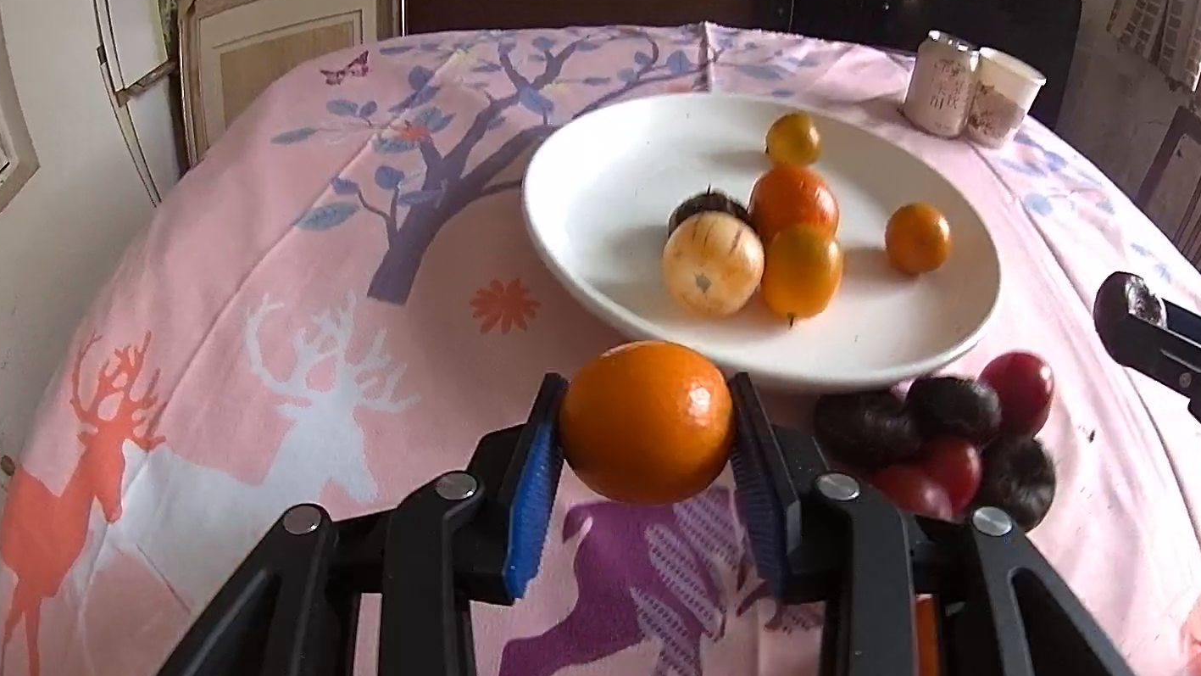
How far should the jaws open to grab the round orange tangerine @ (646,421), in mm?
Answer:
I'd estimate 35 millimetres.
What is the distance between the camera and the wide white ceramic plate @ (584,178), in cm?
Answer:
The camera is 28.8 centimetres from the wide white ceramic plate @ (584,178).
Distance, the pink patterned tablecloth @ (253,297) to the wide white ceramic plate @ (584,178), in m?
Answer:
About 0.195 metres.
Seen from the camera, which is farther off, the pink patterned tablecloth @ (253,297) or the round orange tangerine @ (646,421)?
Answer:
The farther one is the pink patterned tablecloth.
